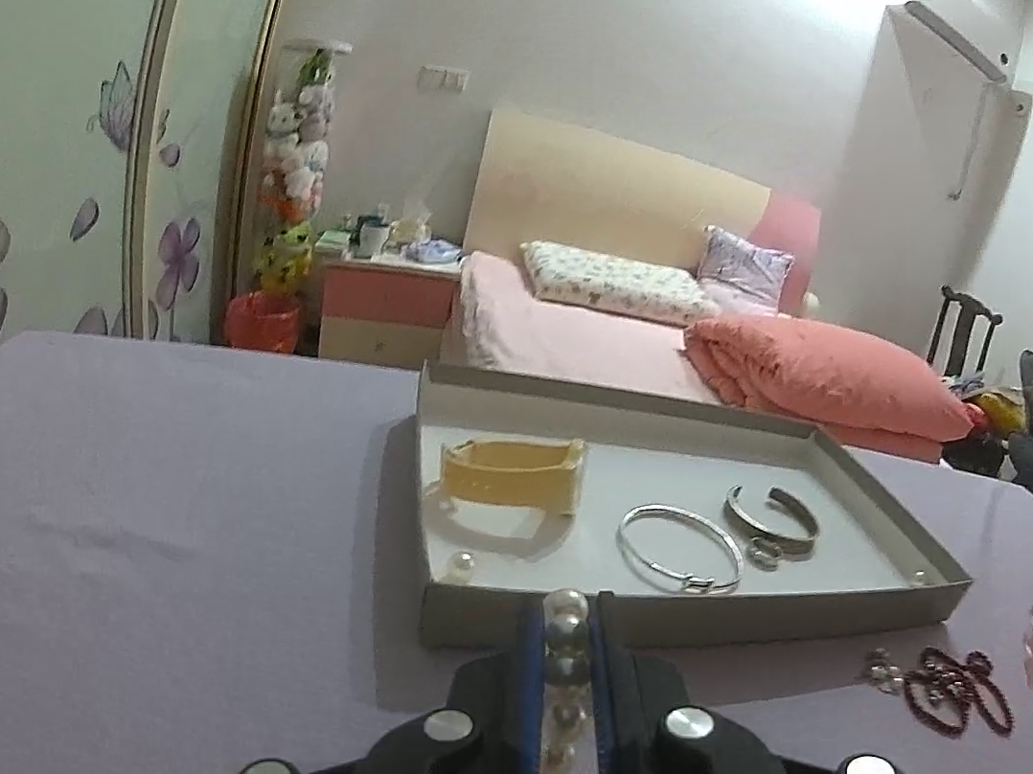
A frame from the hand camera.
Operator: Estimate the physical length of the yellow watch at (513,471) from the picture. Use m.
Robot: 0.071
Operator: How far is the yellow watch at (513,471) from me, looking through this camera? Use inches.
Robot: 11.3
